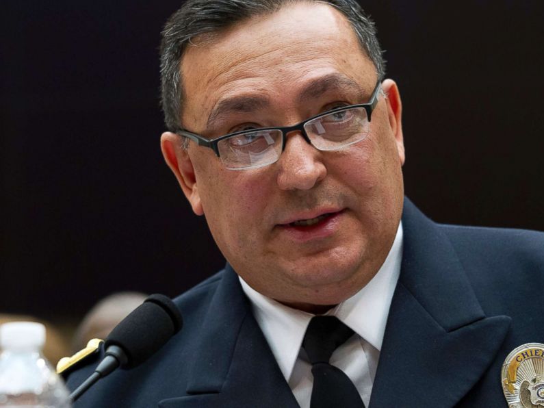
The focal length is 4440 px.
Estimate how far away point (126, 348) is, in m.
3.04
